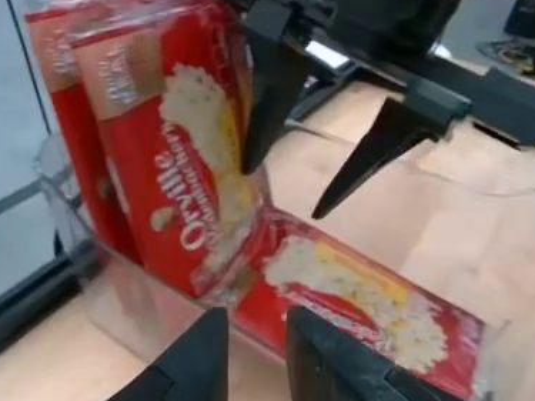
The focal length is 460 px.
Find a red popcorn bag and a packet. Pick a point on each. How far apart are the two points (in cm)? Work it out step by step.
Red popcorn bag: at (153, 56), depth ≈ 19.8 cm
Packet: at (308, 273), depth ≈ 28.2 cm
Gap across the image ≈ 12.8 cm
Depth gap = 28.2 - 19.8 = 8.4 cm
Total distance = sqrt(gap across the image^2 + depth gap^2) = sqrt(12.8^2 + 8.4^2) = 15.3 cm
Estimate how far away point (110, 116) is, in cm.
18.7
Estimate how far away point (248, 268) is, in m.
0.279
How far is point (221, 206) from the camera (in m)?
0.254
